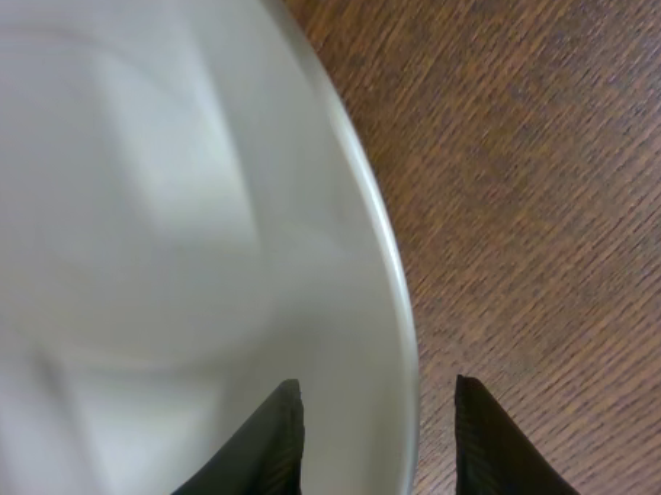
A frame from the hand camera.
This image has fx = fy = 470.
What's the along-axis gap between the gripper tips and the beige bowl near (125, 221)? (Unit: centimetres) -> 3.9 centimetres
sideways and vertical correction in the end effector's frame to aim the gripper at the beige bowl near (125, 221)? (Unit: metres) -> 0.063 metres to the left; 0.023 metres up
